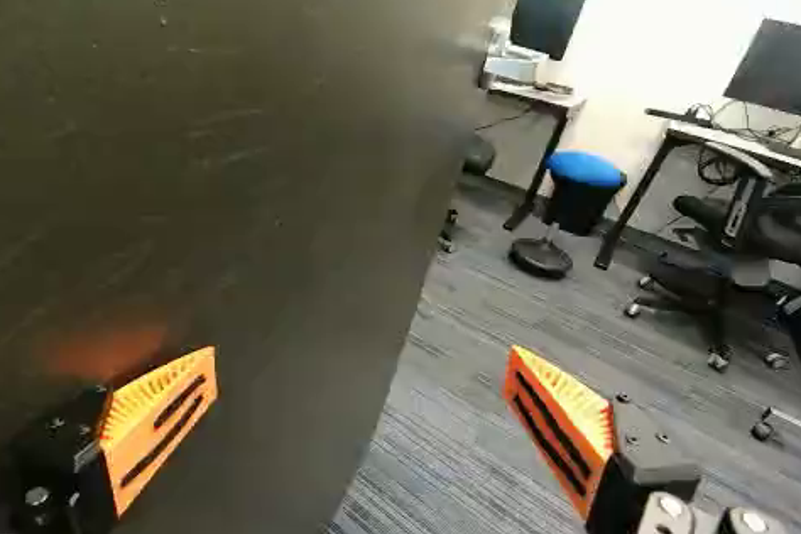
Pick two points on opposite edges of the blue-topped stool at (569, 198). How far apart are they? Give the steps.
Real span ≈ 61.8 cm
Endpoints: (524, 270), (597, 156)
Apparent span = sqrt((597 - 524)^2 + (270 - 156)^2) = 135 px
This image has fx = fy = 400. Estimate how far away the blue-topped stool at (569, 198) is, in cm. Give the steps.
Distance from the camera = focal length * real span / apparent span = 400 * 61.8 / 135 = 183.1 cm
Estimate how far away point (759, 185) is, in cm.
144.9
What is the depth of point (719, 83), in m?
2.125
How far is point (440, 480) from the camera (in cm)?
108.0
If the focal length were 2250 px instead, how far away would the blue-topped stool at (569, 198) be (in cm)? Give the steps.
Distance from the camera = focal length * real span / apparent span = 2250 * 61.8 / 135 = 1030.0 cm
